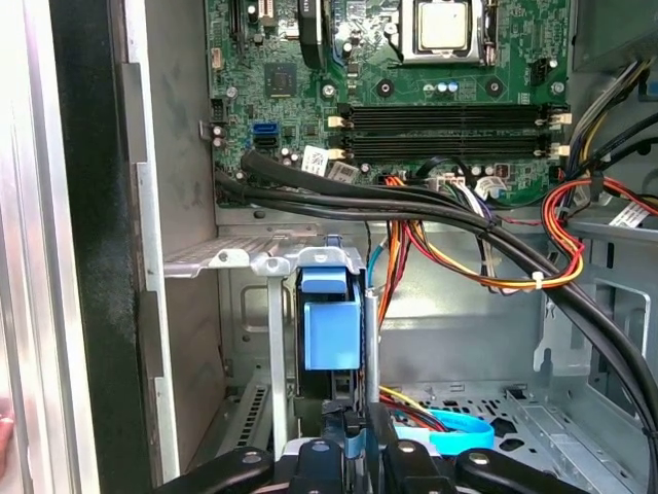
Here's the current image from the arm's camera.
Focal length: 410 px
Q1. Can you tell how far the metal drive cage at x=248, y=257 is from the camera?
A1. 150 millimeters

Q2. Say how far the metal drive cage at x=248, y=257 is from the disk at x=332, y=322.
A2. 40 millimeters

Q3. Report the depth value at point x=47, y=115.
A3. 297 millimeters

